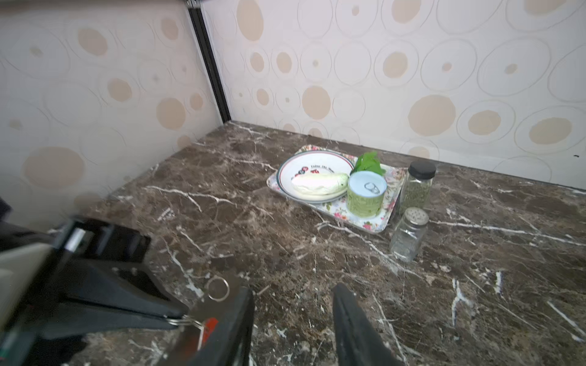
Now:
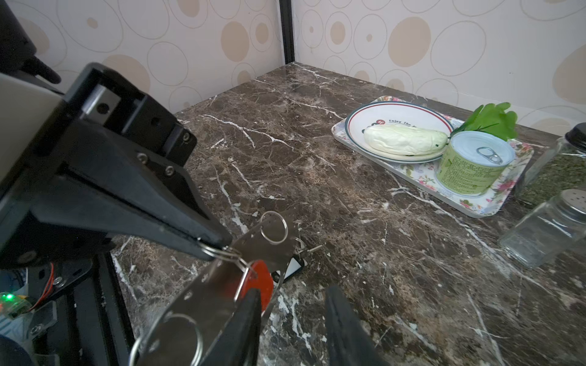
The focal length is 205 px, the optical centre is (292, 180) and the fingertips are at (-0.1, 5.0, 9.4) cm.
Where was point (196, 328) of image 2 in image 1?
out of view
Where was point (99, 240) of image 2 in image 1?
[76, 343]
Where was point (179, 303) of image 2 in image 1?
out of view
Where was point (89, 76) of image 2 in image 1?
[72, 226]
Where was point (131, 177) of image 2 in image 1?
[112, 289]
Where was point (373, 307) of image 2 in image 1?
[310, 328]
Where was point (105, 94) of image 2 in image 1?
[84, 235]
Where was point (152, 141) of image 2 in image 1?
[117, 251]
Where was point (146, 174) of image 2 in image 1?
[122, 283]
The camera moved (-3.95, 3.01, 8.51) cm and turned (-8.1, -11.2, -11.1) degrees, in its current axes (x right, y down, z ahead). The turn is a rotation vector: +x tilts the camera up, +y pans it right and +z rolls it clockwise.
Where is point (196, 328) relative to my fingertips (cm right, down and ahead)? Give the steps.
In image 1: out of view, so can't triangulate
Estimated depth ≈ 9.1 cm
Right of the camera ≈ -4.3 cm
Down from the camera ≈ 6.2 cm
From the fingertips = (right, down, depth) - fingertips = (-4.3, 6.2, 9.1) - (-0.1, 5.0, 9.4) = (-4.2, 1.2, -0.3) cm
Would the fingertips close on that exact spot? maybe
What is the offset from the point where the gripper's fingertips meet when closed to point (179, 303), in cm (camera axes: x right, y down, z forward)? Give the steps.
In image 1: out of view, so can't triangulate
Estimated depth ≈ 9.0 cm
Right of the camera ≈ -5.0 cm
Down from the camera ≈ 5.1 cm
From the fingertips = (right, down, depth) - fingertips = (-5.0, 5.1, 9.0) - (-0.1, 5.0, 9.4) = (-4.9, 0.1, -0.4) cm
Would the fingertips close on that exact spot? maybe
